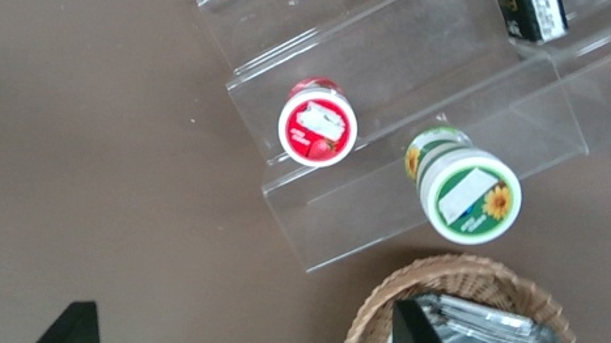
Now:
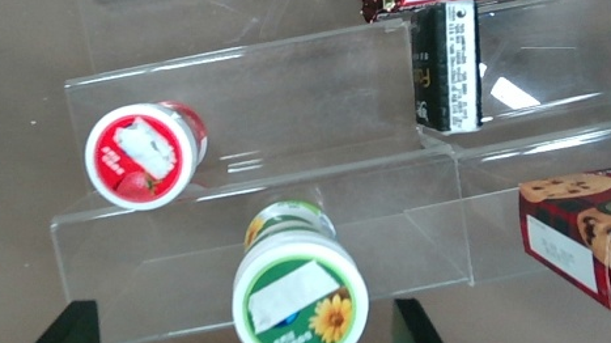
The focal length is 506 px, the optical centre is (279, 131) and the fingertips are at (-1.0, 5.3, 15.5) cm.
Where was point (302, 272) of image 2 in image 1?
[470, 178]
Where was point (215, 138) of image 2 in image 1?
[351, 95]
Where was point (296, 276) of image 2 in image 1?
[466, 181]
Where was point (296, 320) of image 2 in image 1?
[473, 209]
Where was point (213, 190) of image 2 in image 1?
[368, 137]
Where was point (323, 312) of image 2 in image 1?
[490, 199]
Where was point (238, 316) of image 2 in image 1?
[433, 216]
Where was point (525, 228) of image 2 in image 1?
out of view
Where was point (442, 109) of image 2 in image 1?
[533, 25]
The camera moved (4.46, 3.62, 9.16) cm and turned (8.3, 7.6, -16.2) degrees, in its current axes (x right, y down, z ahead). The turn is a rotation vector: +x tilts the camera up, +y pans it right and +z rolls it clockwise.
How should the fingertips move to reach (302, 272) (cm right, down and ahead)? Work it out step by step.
Match in image 1: (470, 178)
Lens distortion: small
Corrected for the turn = (470, 178) rotated by (-8.3, -7.6, 16.2) degrees = (371, 292)
Disparity in x = 371 - 302 = 69 px
Pixels from centre = 371 - 279 = 92 px
Depth = (focal length * move right - pixels from centre * move ahead) / disparity = (506 * 4.46 - 92 * 9.16) / 69 = (2256.76 - 842.72) / 69 = 1414.04 / 69 = 20.5 cm
Right of the camera = (x - centre x) * depth / focal length = (302 - 279) * 20.5 / 506 = 0.9 cm
Down from the camera = (y - centre y) * depth / focal length = (272 - 131) * 20.5 / 506 = 5.7 cm
From the fingertips = (right, down, depth) - fingertips = (0.9, 5.7, 20.5) - (-1.0, 5.3, 15.5) = (1.9, 0.4, 5.0) cm
Would the fingertips close on that exact spot? no
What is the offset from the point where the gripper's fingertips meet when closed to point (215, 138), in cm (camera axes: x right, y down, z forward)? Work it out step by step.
Match in image 1: (351, 95)
Lens distortion: small
Corrected for the turn = (351, 95) rotated by (-8.3, -7.6, 16.2) degrees = (281, 180)
Disparity in x = 281 - 215 = 66 px
Pixels from centre = 281 - 279 = 2 px
Depth = (focal length * move right - pixels from centre * move ahead) / disparity = (506 * 4.46 - 2 * 9.16) / 66 = (2256.76 - 18.32) / 66 = 2238.44 / 66 = 33.9 cm
Right of the camera = (x - centre x) * depth / focal length = (215 - 279) * 33.9 / 506 = -4.3 cm
Down from the camera = (y - centre y) * depth / focal length = (138 - 131) * 33.9 / 506 = 0.5 cm
From the fingertips = (right, down, depth) - fingertips = (-4.3, 0.5, 33.9) - (-1.0, 5.3, 15.5) = (-3.3, -4.8, 18.4) cm
Would the fingertips close on that exact spot? no
